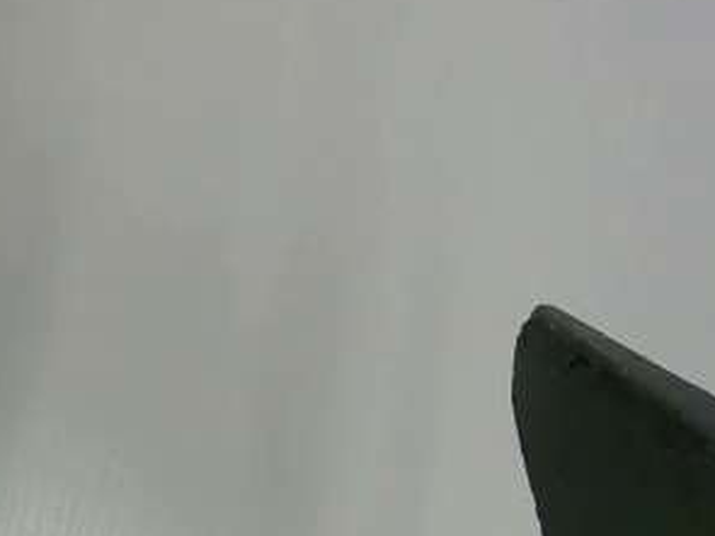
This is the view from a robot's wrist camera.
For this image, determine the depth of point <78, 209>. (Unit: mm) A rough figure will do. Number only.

328

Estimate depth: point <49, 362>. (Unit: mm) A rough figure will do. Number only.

315

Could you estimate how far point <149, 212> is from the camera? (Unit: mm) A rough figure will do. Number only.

343

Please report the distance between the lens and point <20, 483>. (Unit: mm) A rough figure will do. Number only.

305

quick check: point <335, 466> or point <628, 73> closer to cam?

point <335, 466>

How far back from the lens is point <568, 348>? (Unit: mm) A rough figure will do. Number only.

132

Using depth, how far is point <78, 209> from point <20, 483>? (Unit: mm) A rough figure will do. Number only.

87

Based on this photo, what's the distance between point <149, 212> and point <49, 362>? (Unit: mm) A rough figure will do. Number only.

61

